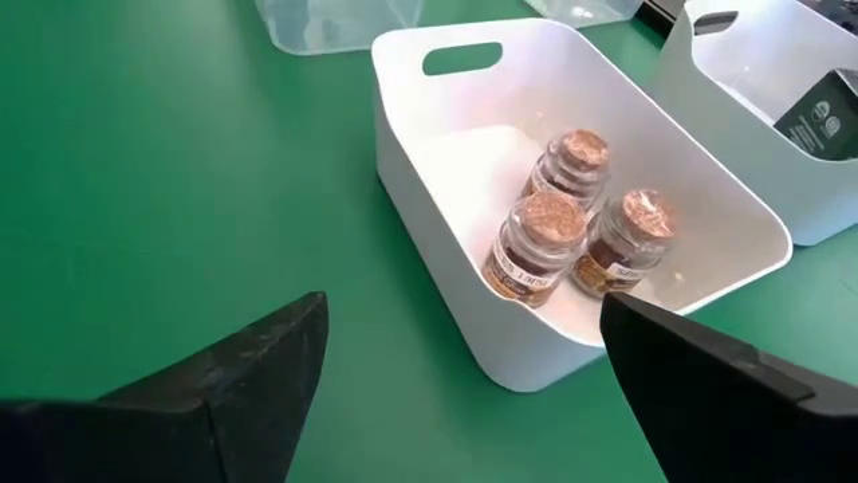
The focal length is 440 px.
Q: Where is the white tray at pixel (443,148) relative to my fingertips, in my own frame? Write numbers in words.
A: Zero centimetres left / one centimetre up / twenty-one centimetres forward
